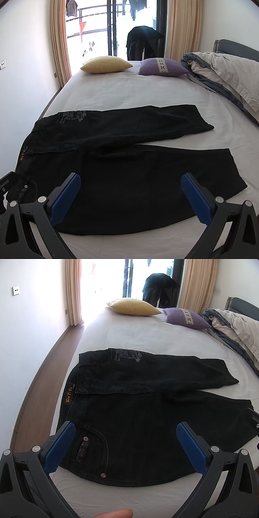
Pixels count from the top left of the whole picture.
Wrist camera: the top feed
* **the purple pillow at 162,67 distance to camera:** 82.5 centimeters
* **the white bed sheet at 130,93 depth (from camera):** 59.0 centimeters
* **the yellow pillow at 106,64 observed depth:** 81.6 centimeters
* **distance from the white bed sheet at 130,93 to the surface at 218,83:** 65.8 centimeters
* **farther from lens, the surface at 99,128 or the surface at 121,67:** The surface at 121,67
